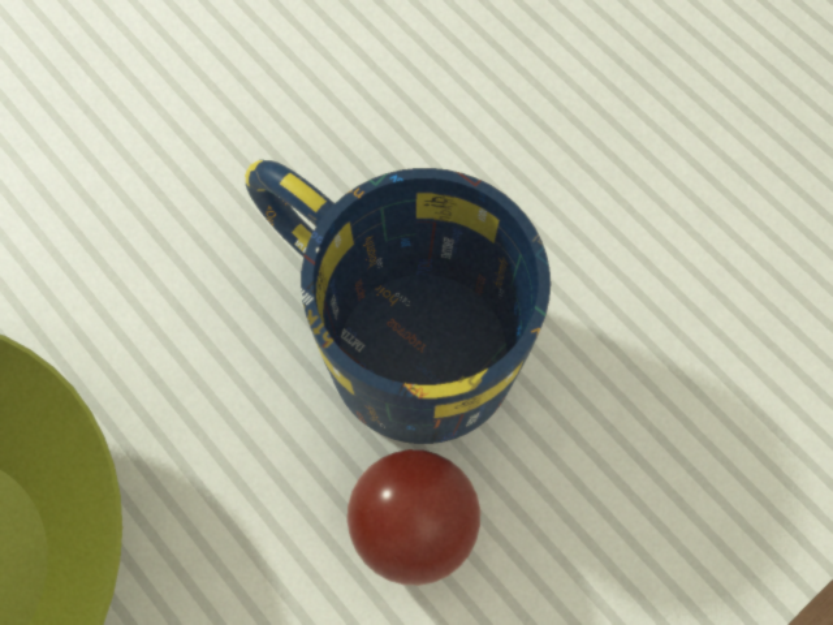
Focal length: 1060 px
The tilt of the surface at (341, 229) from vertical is 2 deg.
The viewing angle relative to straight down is 22 deg.
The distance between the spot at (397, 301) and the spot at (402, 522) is 10 centimeters.
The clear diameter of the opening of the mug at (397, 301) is 7 centimeters.
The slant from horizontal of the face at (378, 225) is 87 deg.
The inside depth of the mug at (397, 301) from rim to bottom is 7 centimeters.
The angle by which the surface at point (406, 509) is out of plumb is 81 deg.
